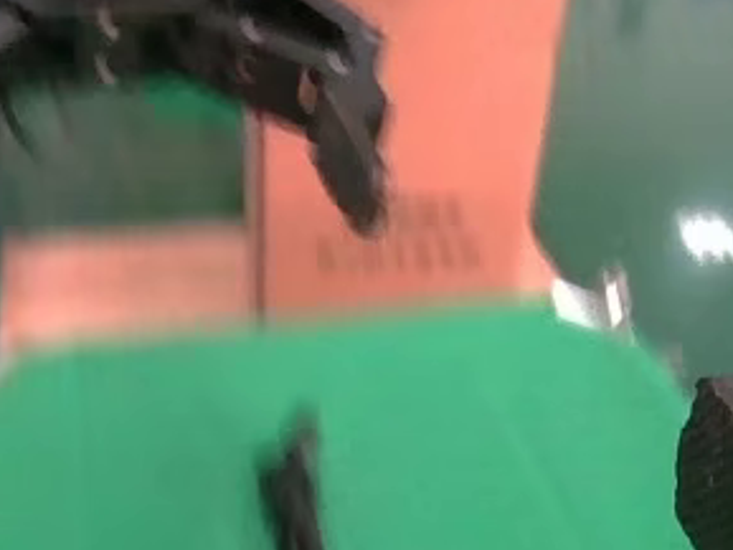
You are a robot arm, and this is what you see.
What margin of depth does pixel 511,214 have over pixel 145,472? [meters]
Pixel 511,214 is 0.77 m farther back.
how far away is pixel 488,11 from pixel 417,277
[meters]
About 0.40 m, straight-line.
From this vantage point, how far off is pixel 69,406? [meters]
0.85 m from the camera.
By how much does the camera's distance to pixel 488,11 exceed its distance to pixel 419,434? [meters]
Around 0.54 m deeper.
